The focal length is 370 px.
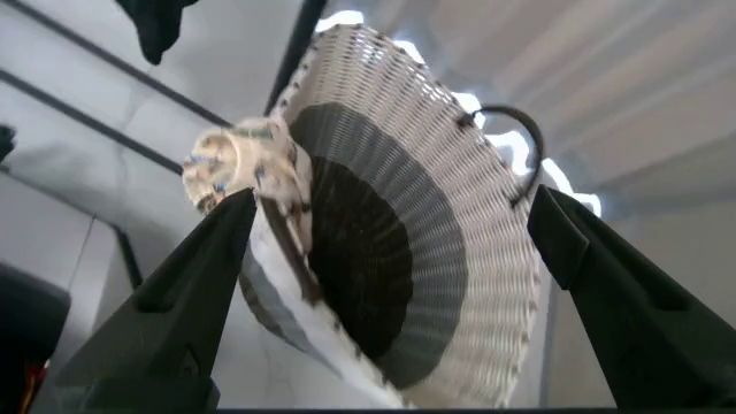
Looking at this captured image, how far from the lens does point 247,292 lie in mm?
685

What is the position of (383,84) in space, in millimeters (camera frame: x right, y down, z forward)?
(27, -189, 571)

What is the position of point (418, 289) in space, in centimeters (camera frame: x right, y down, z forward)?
(9.9, 15.6, 70.4)

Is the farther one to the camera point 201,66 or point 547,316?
point 547,316

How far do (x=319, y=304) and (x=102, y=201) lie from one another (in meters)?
0.58

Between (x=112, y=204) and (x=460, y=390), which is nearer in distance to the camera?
(x=460, y=390)

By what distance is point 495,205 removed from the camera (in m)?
0.54

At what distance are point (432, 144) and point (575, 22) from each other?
0.53 metres

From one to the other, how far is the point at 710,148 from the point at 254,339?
1.19m

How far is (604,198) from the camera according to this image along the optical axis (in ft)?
3.75

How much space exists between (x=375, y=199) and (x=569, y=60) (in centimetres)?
59.5

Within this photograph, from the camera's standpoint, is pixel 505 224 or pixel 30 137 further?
pixel 30 137

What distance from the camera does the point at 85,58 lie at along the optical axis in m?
0.74

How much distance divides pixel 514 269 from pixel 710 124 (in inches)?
31.21

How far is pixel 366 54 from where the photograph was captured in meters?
0.54

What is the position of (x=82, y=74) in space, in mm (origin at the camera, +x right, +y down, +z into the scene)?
(-570, -267, 734)

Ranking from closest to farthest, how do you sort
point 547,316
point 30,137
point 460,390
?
point 460,390
point 30,137
point 547,316

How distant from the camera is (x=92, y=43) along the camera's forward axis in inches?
29.82

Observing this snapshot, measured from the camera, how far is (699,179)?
0.95 meters

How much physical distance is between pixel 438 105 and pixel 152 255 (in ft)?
1.94

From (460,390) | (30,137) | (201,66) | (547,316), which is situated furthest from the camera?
(547,316)

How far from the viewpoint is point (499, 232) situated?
0.54 meters

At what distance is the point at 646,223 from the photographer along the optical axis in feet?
3.29
